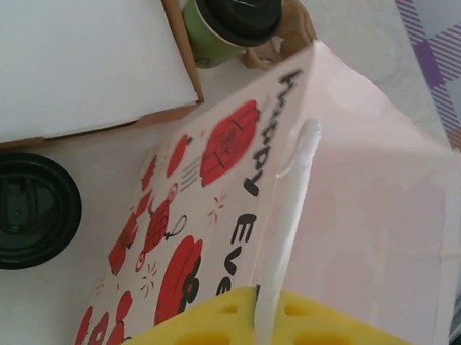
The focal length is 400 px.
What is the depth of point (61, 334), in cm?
33.7
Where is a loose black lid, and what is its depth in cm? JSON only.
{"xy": [14, 210], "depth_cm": 31.8}
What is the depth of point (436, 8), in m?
0.702
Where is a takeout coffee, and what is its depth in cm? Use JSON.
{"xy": [233, 5], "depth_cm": 34.1}
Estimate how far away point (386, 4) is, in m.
0.660
